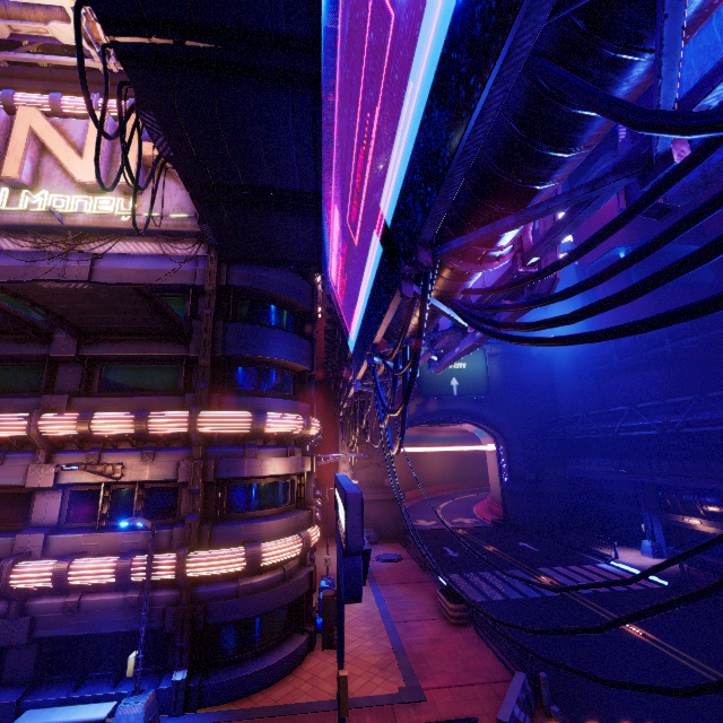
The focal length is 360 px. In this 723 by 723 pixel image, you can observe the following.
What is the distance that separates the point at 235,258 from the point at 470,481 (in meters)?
71.9

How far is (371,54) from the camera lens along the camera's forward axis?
4.70 meters

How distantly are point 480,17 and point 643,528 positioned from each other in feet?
112

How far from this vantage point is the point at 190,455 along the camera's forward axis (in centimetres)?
1334

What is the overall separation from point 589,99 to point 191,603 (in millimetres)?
15735

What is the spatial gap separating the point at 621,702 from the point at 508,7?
17.8m

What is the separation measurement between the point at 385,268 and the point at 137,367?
41.0 ft

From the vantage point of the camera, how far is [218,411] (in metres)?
13.3

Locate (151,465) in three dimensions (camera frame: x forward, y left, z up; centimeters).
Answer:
(1313, 761, -380)

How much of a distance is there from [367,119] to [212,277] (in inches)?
441

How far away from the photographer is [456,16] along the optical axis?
3.02m

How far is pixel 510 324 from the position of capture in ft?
16.9

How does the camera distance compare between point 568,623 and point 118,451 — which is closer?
point 118,451

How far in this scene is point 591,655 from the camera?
14227 mm

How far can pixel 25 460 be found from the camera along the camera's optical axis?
12742 mm

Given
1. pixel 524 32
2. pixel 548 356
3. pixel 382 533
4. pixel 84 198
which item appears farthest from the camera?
pixel 548 356

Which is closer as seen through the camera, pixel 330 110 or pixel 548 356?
pixel 330 110

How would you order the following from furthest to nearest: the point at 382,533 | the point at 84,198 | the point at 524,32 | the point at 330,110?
the point at 382,533 > the point at 84,198 > the point at 330,110 > the point at 524,32

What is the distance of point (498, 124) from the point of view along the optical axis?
3955 mm

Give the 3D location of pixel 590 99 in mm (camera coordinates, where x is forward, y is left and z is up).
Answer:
(2531, -1602, 1831)

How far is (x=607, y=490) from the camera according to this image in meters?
30.9

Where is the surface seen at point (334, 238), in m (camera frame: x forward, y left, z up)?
(10.24, 0.75, 3.47)
